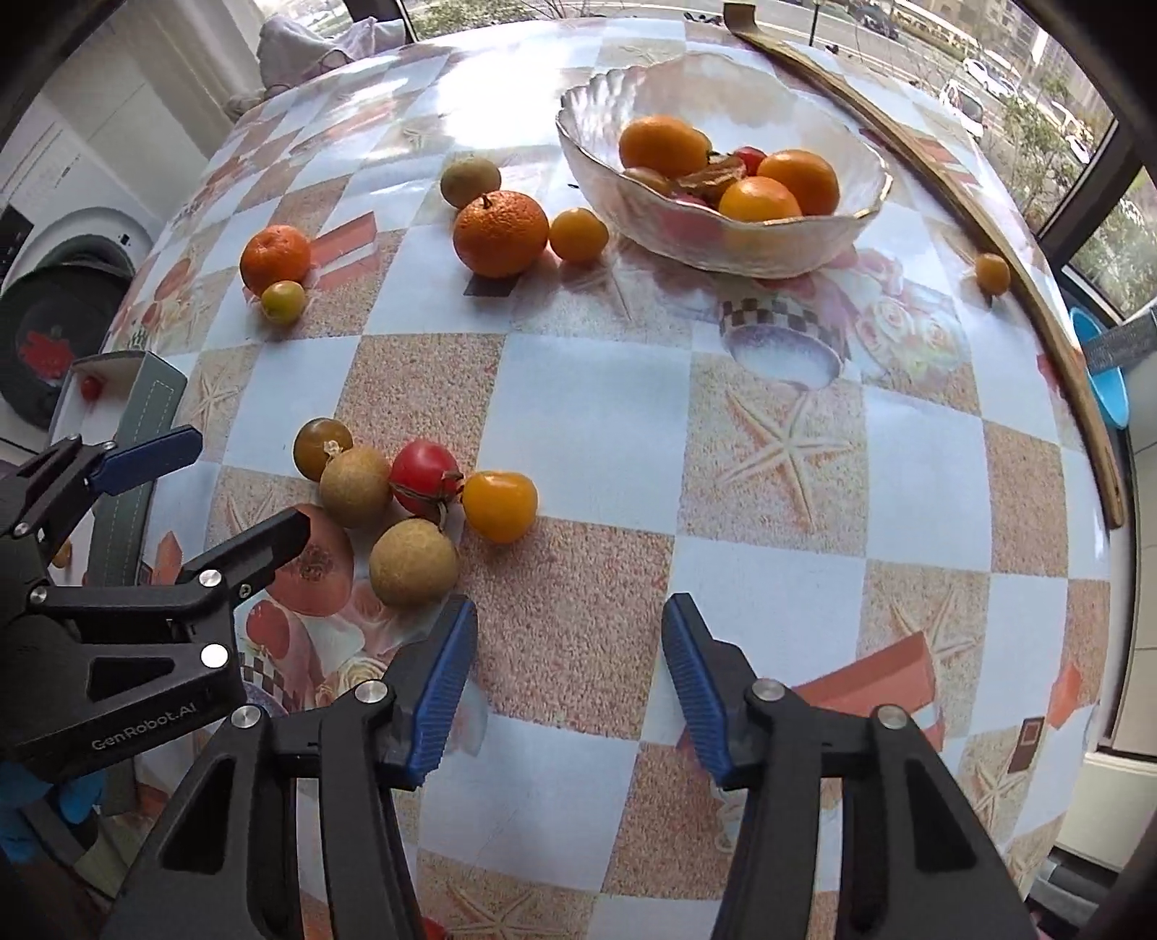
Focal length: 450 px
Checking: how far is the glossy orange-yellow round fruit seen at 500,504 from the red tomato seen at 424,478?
~25 mm
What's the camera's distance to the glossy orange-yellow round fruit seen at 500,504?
~122 mm
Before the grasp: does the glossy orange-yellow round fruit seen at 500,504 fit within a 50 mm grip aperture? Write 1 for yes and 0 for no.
1
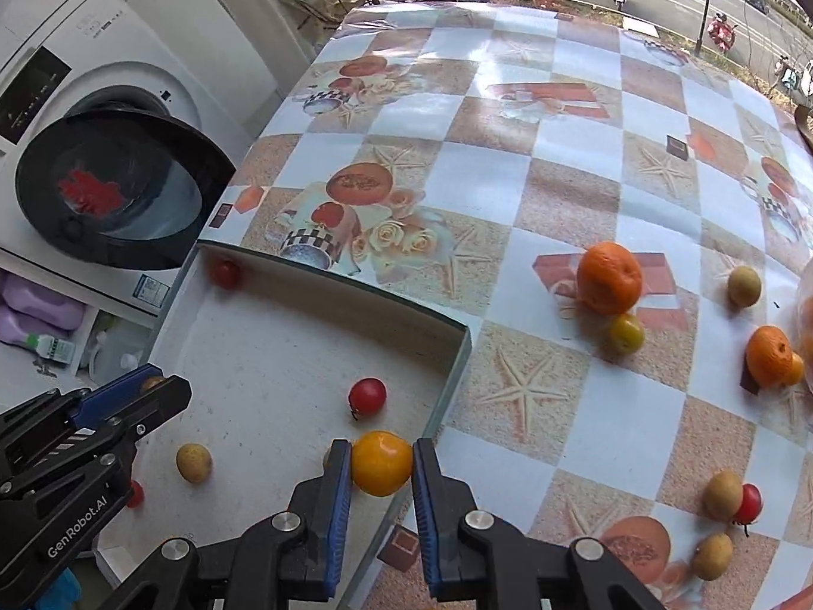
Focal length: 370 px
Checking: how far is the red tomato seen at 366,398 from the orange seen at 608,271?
~143 mm
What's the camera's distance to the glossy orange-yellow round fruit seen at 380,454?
~110 mm
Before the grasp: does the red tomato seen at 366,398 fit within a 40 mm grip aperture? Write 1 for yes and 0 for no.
1
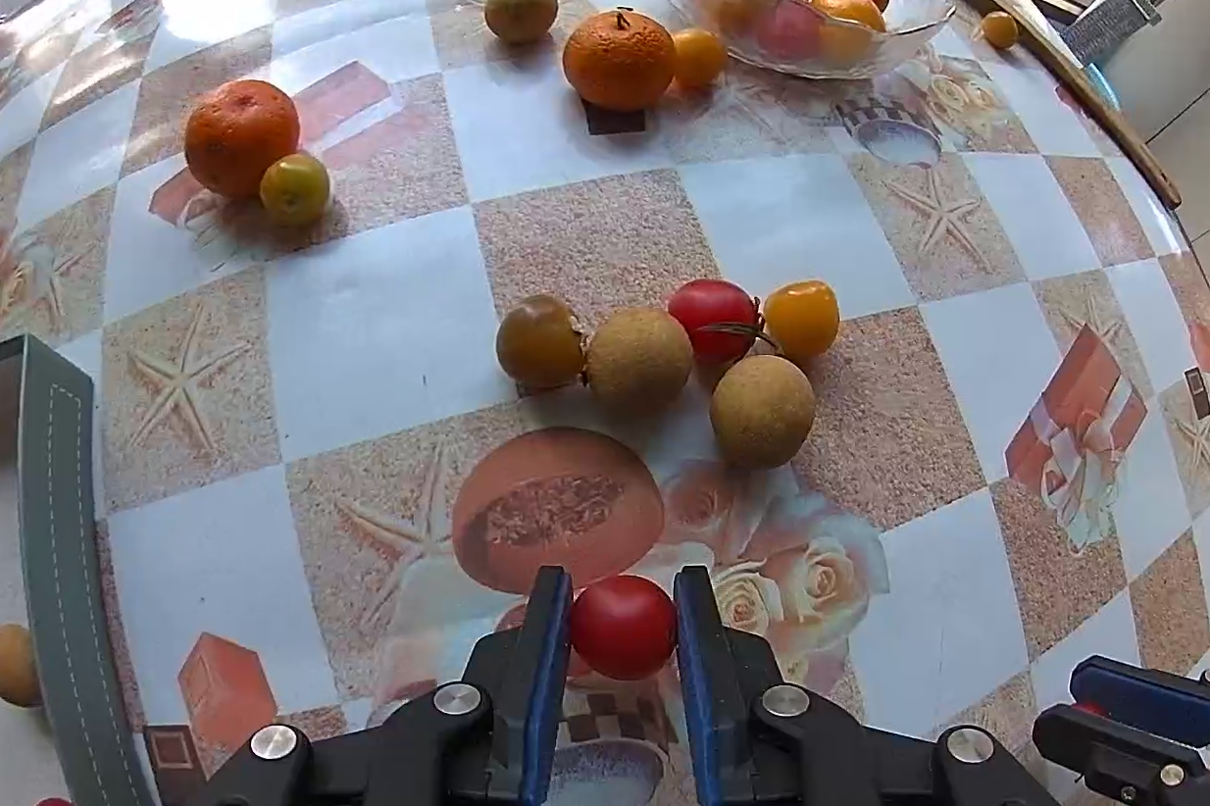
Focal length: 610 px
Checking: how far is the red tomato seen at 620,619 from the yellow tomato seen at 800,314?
~93 mm
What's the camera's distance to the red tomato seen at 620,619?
~112 mm
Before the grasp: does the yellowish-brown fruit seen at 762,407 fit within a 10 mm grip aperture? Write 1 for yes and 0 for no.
0
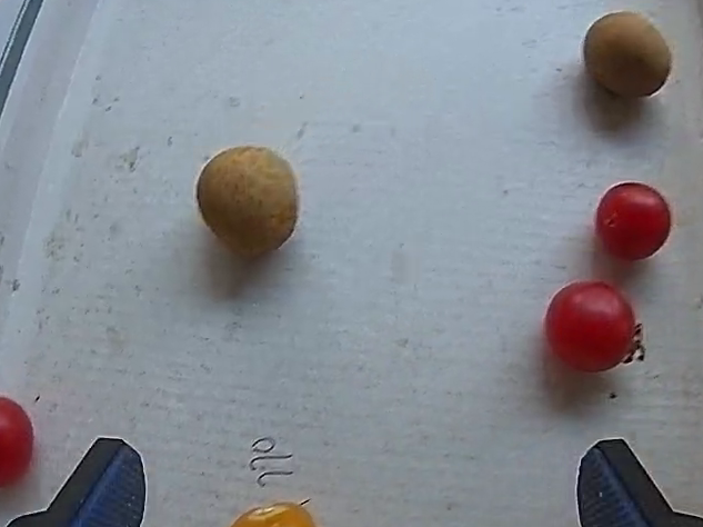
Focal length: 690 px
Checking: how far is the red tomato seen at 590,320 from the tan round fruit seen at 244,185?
~87 mm
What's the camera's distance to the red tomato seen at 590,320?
~152 mm
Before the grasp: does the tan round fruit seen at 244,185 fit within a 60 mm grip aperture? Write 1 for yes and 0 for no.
1
